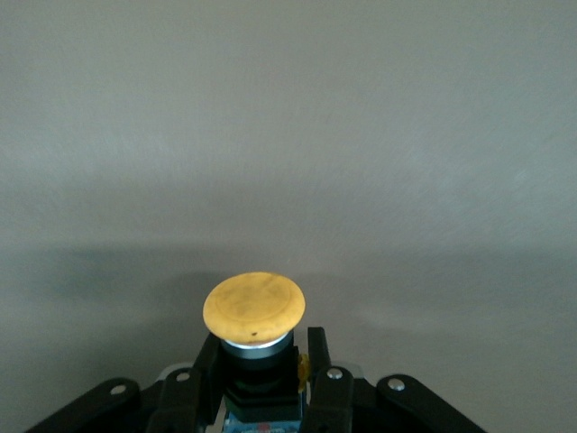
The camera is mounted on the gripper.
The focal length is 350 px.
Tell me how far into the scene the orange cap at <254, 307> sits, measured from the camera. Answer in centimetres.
13.0 cm
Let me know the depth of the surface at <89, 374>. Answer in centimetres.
20.8 cm
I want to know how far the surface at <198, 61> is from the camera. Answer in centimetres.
20.5 cm
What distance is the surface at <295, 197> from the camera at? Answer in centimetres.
20.3 cm
